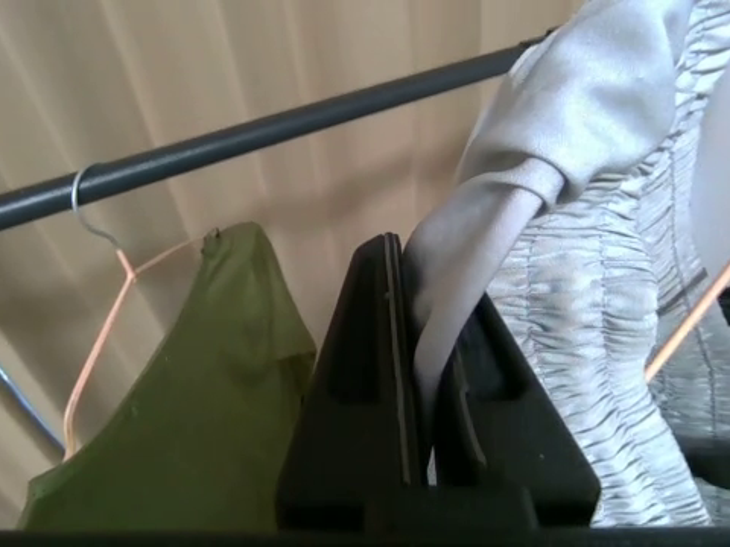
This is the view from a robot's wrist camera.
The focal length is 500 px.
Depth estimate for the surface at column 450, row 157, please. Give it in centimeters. 66.6 cm
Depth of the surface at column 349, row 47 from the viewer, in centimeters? 48.9 cm
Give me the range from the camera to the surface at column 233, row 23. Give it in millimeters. 432 mm
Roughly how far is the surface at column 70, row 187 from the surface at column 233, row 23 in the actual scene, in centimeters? 21.8 cm
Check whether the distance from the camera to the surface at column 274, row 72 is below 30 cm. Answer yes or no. No
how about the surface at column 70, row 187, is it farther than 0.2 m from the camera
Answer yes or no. Yes
